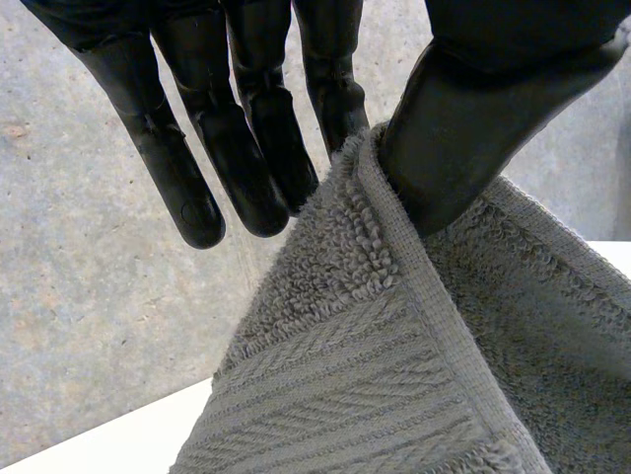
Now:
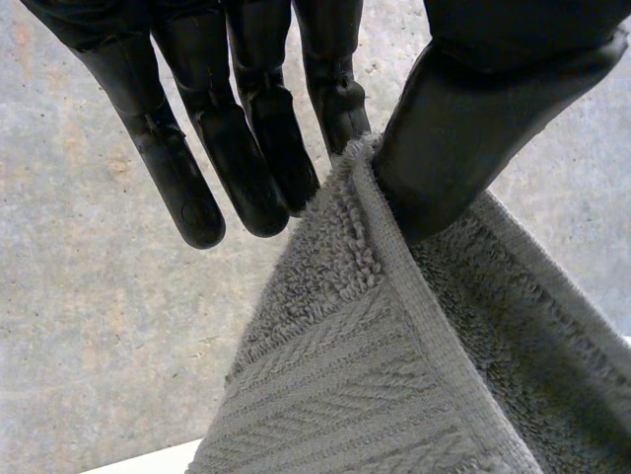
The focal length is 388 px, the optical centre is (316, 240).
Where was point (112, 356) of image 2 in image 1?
[51, 333]
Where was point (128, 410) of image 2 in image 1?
[80, 383]
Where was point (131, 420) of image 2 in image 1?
[85, 392]
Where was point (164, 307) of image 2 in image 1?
[98, 275]
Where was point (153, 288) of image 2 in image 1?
[82, 258]
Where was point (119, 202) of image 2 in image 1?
[25, 171]
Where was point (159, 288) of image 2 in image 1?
[89, 257]
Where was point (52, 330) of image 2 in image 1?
out of view
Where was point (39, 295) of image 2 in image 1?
out of view
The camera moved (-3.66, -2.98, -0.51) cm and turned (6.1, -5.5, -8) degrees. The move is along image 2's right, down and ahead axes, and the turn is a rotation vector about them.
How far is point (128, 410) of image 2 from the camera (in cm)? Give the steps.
In image 1: (80, 383)
Lens distortion: small
With the camera's turn undone = (80, 383) rotated by (-6.1, 5.5, 8) degrees = (100, 391)
Disparity in x = 100 - 128 = -28 px
Pixels from centre = 100 - 316 = -216 px
Depth = (focal length * move right - pixels from centre * move ahead) / disparity = (388 * (-3.66) - (-216) * (-0.51)) / (-28) = (-1420.08 - 110.16) / (-28) = -1530.24 / (-28) = 54.7 cm
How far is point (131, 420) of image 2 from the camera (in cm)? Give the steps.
In image 1: (85, 392)
Lens distortion: small
With the camera's turn undone = (85, 392) rotated by (-6.1, 5.5, 8) degrees = (103, 400)
Disparity in x = 103 - 131 = -28 px
Pixels from centre = 103 - 316 = -213 px
Depth = (focal length * move right - pixels from centre * move ahead) / disparity = (388 * (-3.66) - (-213) * (-0.51)) / (-28) = (-1420.08 - 108.63) / (-28) = -1528.71 / (-28) = 54.6 cm
